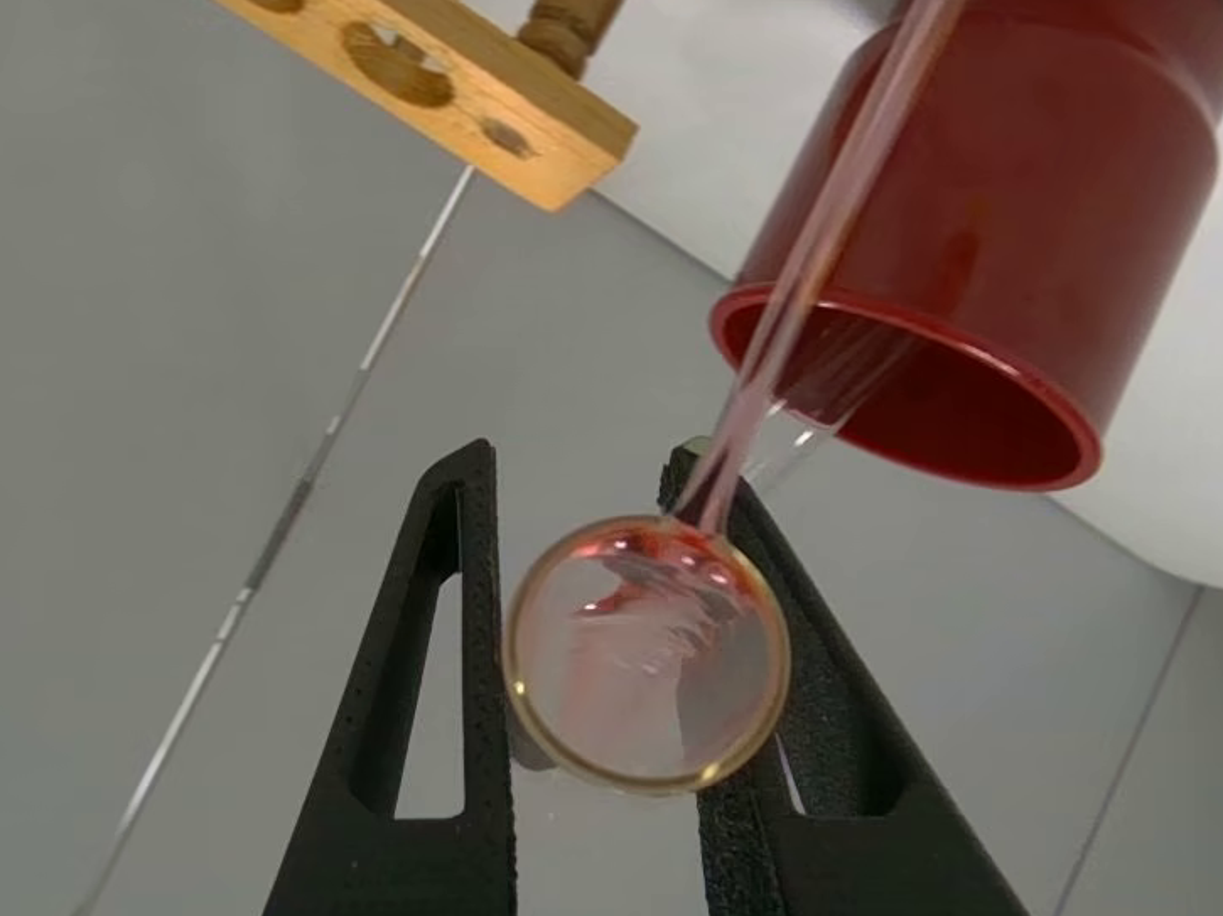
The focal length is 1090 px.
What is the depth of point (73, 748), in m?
0.387
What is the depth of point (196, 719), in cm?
39.8
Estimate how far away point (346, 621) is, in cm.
41.1
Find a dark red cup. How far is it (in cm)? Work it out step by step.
Position in the image: (979, 226)
Edges: (896, 143), (1172, 274)
Size in pixels = sqrt((1172 - 896)**2 + (274 - 143)**2) = 306 px
Physical size ~ 5.8 cm
Depth = focal length * physical size / size in pixels = 1090 * 5.8 / 306 = 20.7 cm
